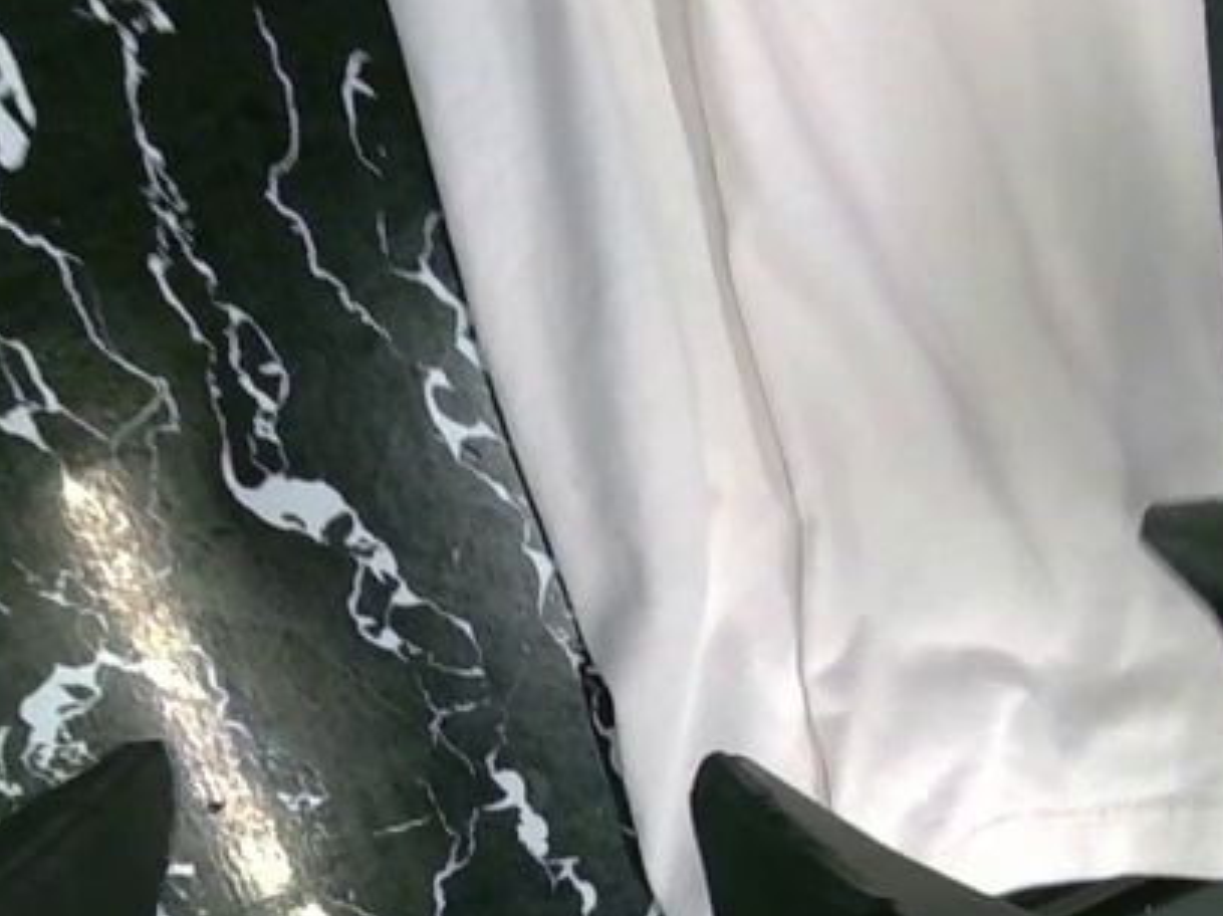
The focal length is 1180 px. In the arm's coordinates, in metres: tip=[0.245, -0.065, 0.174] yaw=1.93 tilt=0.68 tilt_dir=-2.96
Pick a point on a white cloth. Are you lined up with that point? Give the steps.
White cloth: pixel (829, 179)
Where the gripper would land if lowered vertically: (349, 573)
Error right in the image ≈ 0.115 m
Error up in the image ≈ 0.100 m
Image right, in the arm's axes = (cos(yaw), sin(yaw)) = (cos(1.93), sin(1.93)) = (-0.352, 0.936)
Image up, in the arm's axes = (-sin(yaw), cos(yaw)) = (-0.936, -0.352)
Move = error right * image right + error up * image up = 0.115 * (-0.352, 0.936) + 0.100 * (-0.936, -0.352) = (-0.134, 0.072) m
Target = tip + move = (0.245, -0.065) + (-0.134, 0.072) = (0.111, 0.007) m
Distance to move = sqrt((-0.134)^2 + 0.072^2) = 0.152 m
Lined up (within 0.02 m)? 0.152 >= 0.02, so no
